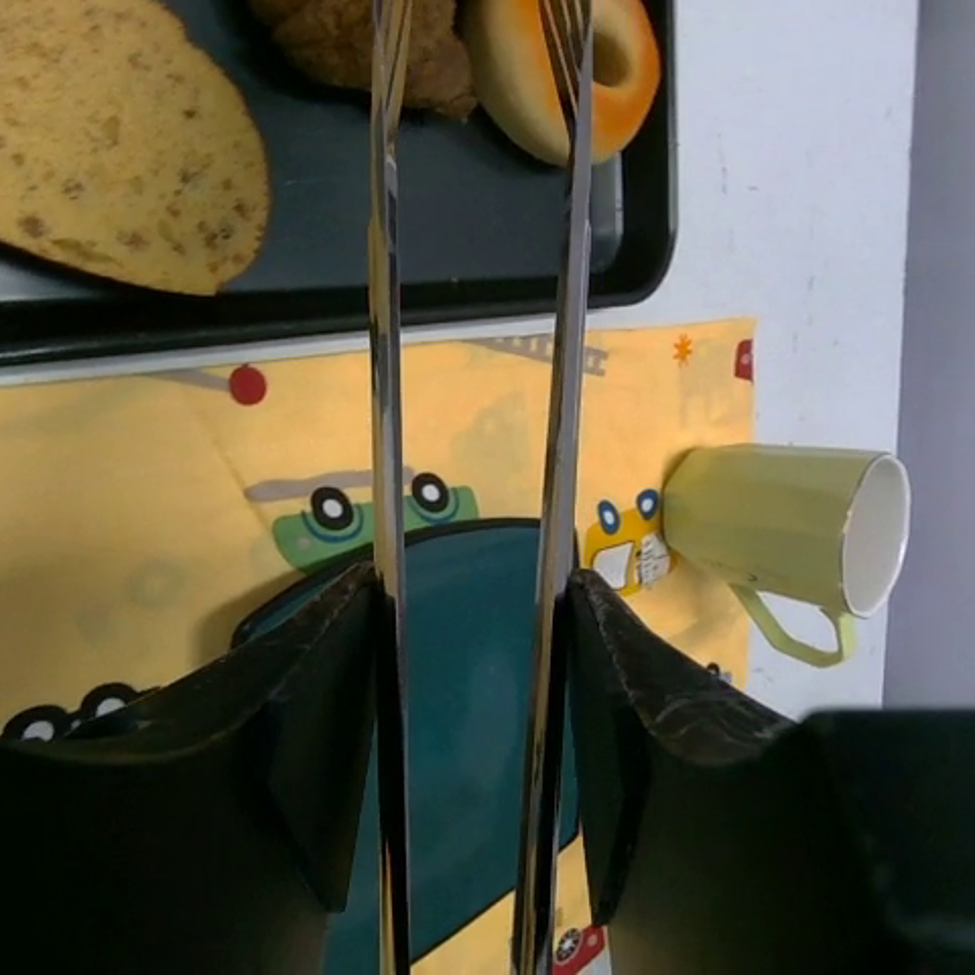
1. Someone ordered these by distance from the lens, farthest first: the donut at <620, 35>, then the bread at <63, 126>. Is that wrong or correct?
correct
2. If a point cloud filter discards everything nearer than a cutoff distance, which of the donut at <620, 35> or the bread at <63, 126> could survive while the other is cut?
the donut
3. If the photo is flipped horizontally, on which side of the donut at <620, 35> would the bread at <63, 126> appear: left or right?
right
